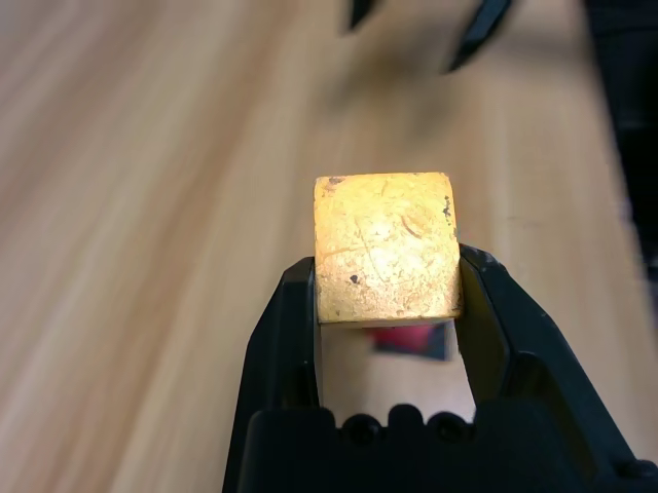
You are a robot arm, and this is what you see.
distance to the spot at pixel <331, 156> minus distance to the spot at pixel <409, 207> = 9 inches
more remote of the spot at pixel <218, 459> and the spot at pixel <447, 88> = the spot at pixel <447, 88>
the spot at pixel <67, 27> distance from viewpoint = 17 inches
